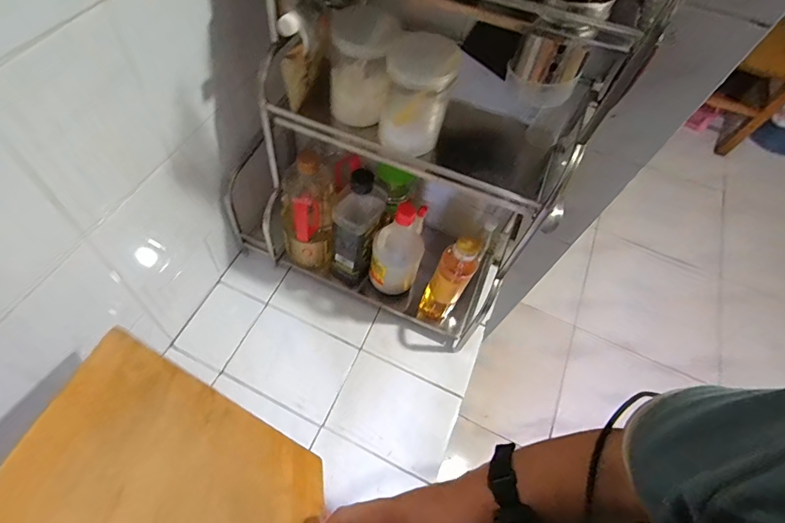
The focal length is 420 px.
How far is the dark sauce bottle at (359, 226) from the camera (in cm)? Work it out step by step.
Endpoints: (370, 170), (339, 279)
True size ≈ 19.5 cm
Apparent size = √((370 - 339)² + (279 - 170)²) = 113 px
Distance = focal length · true size / apparent size = 420 · 19.5 / 113 = 72.5 cm
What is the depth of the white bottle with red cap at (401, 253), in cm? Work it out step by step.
Endpoints: (411, 201), (380, 292)
True size ≈ 16.5 cm
Apparent size = √((411 - 380)² + (292 - 201)²) = 96 px
Distance = focal length · true size / apparent size = 420 · 16.5 / 96 = 72.2 cm
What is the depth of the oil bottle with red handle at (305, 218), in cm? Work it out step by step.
Endpoints: (312, 150), (304, 268)
True size ≈ 20.7 cm
Apparent size = √((312 - 304)² + (268 - 150)²) = 118 px
Distance = focal length · true size / apparent size = 420 · 20.7 / 118 = 73.7 cm
